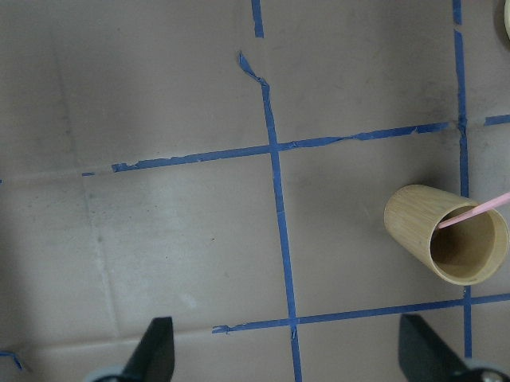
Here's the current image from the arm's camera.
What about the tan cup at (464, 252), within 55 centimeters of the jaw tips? Yes
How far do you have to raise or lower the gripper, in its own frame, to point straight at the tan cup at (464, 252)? Down by 3.2 centimeters
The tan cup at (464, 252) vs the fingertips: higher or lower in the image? Higher
